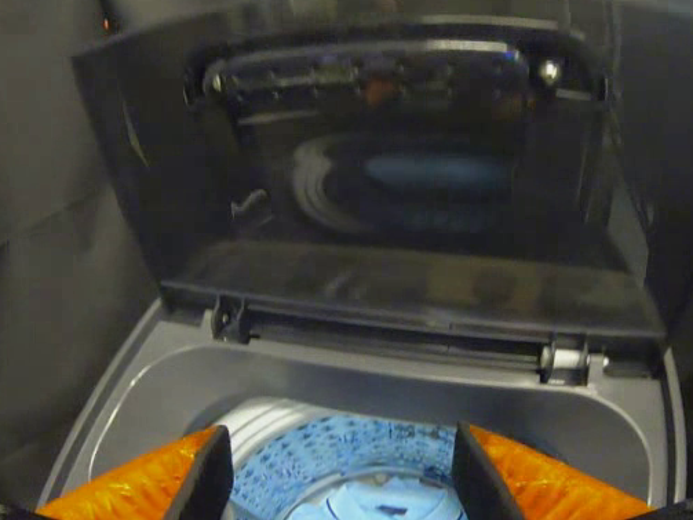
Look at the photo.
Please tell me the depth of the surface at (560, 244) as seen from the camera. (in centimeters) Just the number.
20.8
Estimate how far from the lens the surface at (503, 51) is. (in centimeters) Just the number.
15.0
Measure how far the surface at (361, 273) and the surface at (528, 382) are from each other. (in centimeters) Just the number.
12.3
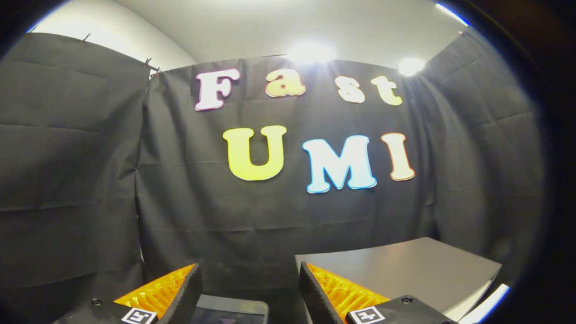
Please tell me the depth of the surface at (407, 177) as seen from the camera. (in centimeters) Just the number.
96.3
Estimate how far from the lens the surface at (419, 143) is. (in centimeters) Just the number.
100.1
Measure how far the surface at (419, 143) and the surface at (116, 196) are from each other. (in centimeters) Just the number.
161.4
